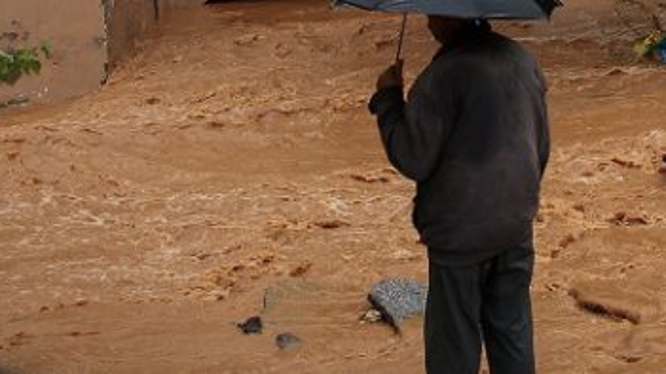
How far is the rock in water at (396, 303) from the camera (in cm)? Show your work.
Endpoints: (367, 299), (425, 299)
Physical size ≈ 30.3 cm
Size in the image = 425 - 367 = 58 px
Focal length ≈ 1460 px
Depth = focal length × physical size / size in the image = 1460 × 30.3 / 58 = 762.7 cm
